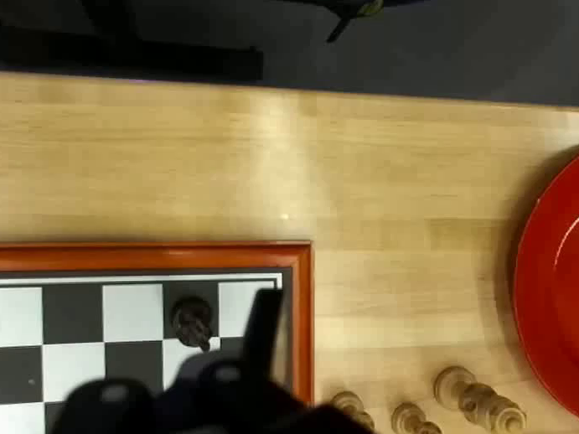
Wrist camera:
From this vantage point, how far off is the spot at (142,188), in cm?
I'd estimate 46.4 centimeters.
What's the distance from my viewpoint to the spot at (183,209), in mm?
It's roughly 467 millimeters from the lens.
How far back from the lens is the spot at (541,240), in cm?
Maybe 49.7 centimeters.
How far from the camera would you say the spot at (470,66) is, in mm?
It's 1626 millimeters away.
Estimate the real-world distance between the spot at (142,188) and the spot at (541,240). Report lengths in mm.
The distance is about 321 millimeters.
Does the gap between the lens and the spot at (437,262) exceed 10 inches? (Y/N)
Y.
